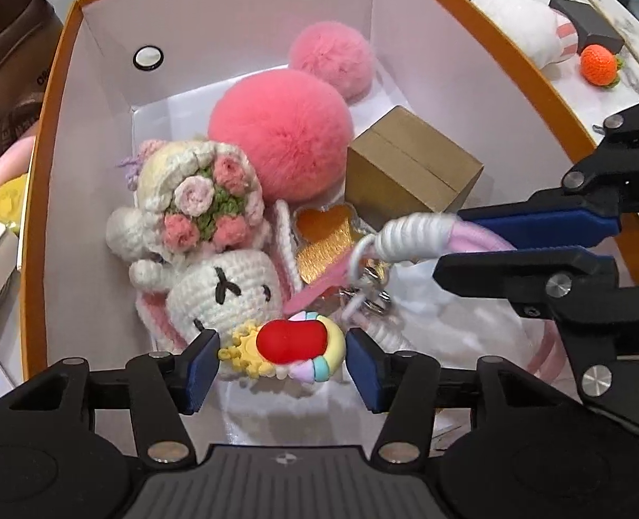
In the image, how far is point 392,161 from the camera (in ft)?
0.607

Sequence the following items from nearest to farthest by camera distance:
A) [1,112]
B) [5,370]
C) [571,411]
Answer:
[571,411]
[5,370]
[1,112]

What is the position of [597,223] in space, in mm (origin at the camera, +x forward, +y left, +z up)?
(87, -76, 9)

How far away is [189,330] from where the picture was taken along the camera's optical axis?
169 millimetres

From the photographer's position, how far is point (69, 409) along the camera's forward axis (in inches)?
2.56

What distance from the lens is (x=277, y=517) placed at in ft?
0.147

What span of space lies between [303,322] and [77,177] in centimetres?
12.3

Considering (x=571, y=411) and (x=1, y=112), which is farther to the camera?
(x=1, y=112)

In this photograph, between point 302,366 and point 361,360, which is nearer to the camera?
point 361,360

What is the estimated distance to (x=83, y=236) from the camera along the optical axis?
151 millimetres

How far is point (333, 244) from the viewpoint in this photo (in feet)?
0.710

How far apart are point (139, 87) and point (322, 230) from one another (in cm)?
18.6

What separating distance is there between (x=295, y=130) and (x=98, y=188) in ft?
0.350

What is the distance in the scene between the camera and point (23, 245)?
0.105m

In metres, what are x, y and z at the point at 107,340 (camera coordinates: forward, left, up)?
(0.147, 0.089, -0.035)

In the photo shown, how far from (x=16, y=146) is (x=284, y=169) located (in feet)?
0.780

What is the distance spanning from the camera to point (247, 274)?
0.568 feet

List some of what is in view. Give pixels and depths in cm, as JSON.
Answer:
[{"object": "crochet bouquet doll", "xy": [198, 192], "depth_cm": 15.9}, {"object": "small cardboard box", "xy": [409, 167], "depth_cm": 18.3}, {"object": "crochet bunny", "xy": [225, 288], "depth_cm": 16.6}, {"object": "orange charm", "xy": [325, 235], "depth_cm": 21.8}, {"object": "orange-rimmed white box", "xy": [46, 187], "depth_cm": 12.5}, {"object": "orange crochet fruit", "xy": [599, 64], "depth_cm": 27.5}]
